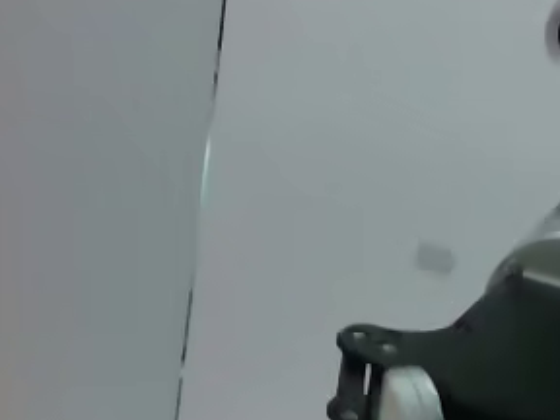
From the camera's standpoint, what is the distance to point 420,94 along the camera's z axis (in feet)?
3.019

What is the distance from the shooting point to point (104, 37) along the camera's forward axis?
2.709 feet

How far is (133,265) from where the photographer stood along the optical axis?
885 millimetres

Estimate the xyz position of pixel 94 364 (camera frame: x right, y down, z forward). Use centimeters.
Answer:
(-13.3, 11.1, 84.8)

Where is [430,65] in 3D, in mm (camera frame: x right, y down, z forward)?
(116, -111, 919)

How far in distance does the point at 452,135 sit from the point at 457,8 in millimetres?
96

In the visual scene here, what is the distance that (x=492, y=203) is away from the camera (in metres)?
0.896

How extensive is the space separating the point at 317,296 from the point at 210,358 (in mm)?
104

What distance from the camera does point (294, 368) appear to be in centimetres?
93.6

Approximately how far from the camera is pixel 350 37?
3.090 feet

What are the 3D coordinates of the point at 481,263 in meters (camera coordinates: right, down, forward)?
(0.153, 0.040, 0.894)

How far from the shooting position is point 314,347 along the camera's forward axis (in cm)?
93.2

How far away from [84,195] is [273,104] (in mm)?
205

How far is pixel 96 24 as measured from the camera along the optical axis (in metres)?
0.817

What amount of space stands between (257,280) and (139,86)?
0.186 meters

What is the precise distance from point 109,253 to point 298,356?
18.1 centimetres

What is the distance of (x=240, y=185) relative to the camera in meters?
0.962

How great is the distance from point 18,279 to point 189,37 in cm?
26.7
